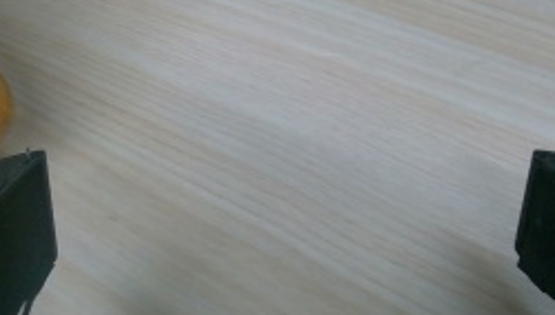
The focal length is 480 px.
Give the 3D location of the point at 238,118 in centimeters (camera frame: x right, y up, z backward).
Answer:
(-1.1, 1.1, -13.1)

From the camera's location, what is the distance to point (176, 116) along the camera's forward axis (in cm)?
13.3

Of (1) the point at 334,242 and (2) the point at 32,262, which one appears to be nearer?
(2) the point at 32,262

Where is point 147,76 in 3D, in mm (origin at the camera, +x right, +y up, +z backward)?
(-39, 24, -140)

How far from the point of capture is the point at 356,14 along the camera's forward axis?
14.3 cm

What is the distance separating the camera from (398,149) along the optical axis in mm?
123

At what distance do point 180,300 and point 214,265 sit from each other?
0.036 feet

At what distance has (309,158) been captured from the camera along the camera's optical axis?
124 mm

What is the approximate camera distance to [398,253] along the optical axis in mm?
112

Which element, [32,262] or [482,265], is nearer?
[32,262]

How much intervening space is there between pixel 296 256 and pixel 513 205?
5.1 centimetres

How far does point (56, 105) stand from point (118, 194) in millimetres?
37

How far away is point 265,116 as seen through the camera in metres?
0.13

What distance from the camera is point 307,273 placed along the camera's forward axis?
0.11 meters

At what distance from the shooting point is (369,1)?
14.5cm

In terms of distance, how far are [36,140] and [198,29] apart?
5.8 centimetres

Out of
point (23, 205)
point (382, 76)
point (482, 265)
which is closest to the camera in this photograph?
point (23, 205)

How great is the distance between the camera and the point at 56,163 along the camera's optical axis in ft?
0.42

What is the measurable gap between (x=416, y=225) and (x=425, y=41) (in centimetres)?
5.4

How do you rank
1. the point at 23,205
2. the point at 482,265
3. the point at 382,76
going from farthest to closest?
the point at 382,76 > the point at 482,265 > the point at 23,205

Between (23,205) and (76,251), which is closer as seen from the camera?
(23,205)

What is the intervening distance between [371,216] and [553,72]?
0.06 metres

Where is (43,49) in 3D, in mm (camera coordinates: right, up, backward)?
(-75, 35, -148)
